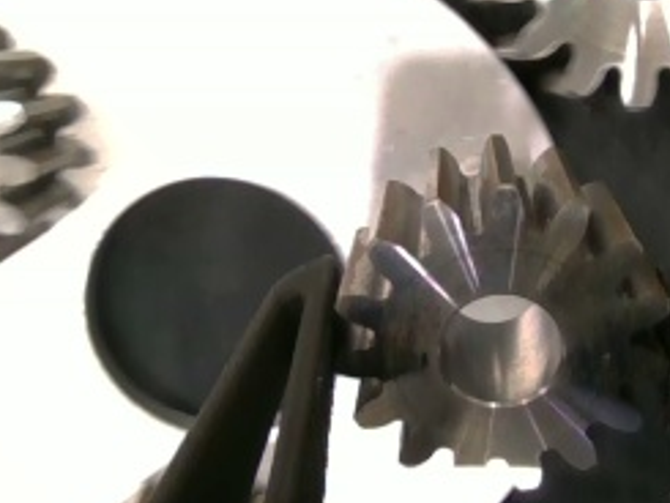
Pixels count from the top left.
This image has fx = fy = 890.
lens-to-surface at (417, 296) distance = 10.6 cm.
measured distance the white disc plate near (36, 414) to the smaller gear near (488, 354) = 10.3 cm.
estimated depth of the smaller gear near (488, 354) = 10.8 cm.
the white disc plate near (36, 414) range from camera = 17.5 cm.
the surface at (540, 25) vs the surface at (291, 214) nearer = The surface at (540, 25).
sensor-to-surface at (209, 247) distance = 17.3 cm.
